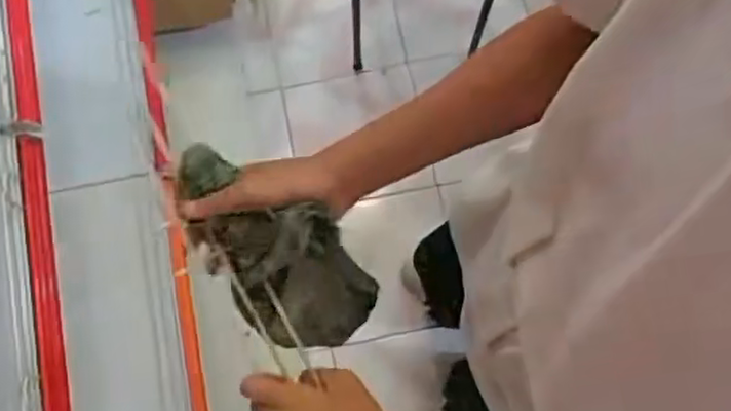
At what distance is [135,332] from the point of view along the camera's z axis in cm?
115.5

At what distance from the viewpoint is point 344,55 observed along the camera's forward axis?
161.6cm

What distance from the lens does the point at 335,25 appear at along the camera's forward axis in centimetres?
161.6

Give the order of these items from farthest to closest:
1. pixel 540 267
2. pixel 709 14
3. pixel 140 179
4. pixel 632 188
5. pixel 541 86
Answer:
pixel 140 179, pixel 541 86, pixel 540 267, pixel 632 188, pixel 709 14

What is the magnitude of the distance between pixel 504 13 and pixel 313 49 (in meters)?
0.44

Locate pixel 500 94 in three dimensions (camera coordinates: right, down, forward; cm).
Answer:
(10.6, -8.8, 56.3)

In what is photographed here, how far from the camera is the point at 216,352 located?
4.352 feet

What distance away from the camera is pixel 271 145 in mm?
1566

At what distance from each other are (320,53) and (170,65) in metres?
0.33

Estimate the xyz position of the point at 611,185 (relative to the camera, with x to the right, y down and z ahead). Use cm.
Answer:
(13.1, -1.1, 38.0)

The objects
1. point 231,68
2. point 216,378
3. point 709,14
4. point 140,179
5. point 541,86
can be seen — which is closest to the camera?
point 709,14

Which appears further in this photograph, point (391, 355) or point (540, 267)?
point (391, 355)

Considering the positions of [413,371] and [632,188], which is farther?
[413,371]

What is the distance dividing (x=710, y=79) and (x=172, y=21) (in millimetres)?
1347

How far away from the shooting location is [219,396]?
1.33 metres

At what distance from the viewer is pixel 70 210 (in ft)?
3.55

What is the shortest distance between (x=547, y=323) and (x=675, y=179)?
6.46 inches

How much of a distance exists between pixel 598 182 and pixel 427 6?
1321 millimetres

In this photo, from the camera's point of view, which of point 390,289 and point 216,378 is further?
point 390,289

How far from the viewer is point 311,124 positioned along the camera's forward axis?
1.58m

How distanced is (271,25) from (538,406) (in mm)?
1239

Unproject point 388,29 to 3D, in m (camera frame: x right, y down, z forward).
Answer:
(0.053, -0.403, 1.639)

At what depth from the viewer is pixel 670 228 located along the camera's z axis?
319 millimetres
